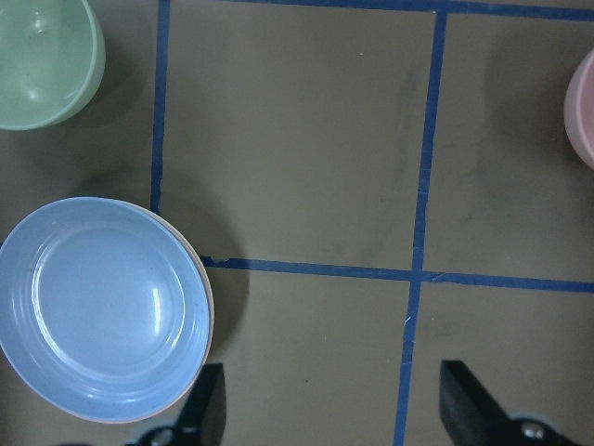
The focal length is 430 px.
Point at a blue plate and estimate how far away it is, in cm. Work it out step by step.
Position in the image: (106, 299)
Endpoints: (106, 199), (106, 422)
Apparent size = 422 − 199 = 223 px
Real size ≈ 20.0 cm
Distance from the camera = focal length × real size ÷ apparent size = 430 × 20.0 ÷ 223 = 38.6 cm
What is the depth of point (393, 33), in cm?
37.5
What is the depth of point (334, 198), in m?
0.392
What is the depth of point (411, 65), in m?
0.378
